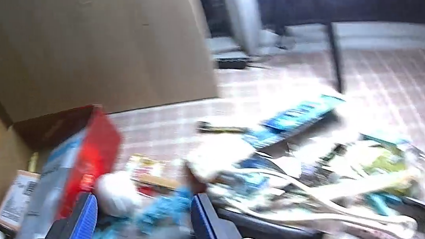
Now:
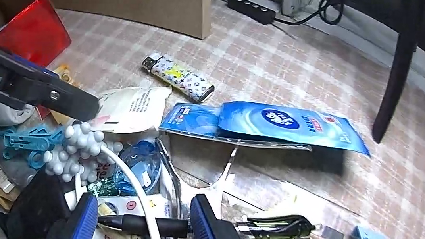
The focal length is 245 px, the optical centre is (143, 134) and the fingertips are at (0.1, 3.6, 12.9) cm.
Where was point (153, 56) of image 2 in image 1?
[203, 120]
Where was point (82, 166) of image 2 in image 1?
[227, 192]
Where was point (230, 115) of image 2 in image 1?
[275, 124]
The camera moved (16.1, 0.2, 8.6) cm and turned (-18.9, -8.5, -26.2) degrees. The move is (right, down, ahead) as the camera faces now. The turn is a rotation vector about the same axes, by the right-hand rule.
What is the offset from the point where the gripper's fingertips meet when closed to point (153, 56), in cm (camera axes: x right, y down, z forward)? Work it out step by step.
Same point in image 1: (203, 120)
Lens distortion: small
Corrected for the turn = (203, 120) rotated by (18.9, 8.5, 26.2) degrees = (267, 75)
Disparity in x = 267 - 153 = 114 px
Pixels from centre = 267 - 143 = 124 px
Depth = (focal length * move right - pixels from centre * move ahead) / disparity = (245 * 16.1 - 124 * 8.6) / 114 = (3944.5 - 1066.4) / 114 = 2878.1 / 114 = 25.2 cm
Right of the camera: about 1.0 cm
Down from the camera: about -8.2 cm
Offset = (right, down, depth) - fingertips = (1.0, -8.2, 25.2) - (0.1, 3.6, 12.9) = (0.9, -11.8, 12.3) cm
Between the fingers? no
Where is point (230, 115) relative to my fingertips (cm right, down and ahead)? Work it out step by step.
Same point in image 1: (275, 124)
Lens distortion: too large to triangulate
Depth by eye: about 17.3 cm
Right of the camera: about 6.4 cm
Down from the camera: about -1.4 cm
Offset = (right, down, depth) - fingertips = (6.4, -1.4, 17.3) - (0.1, 3.6, 12.9) = (6.3, -5.0, 4.4) cm
Between the fingers? no
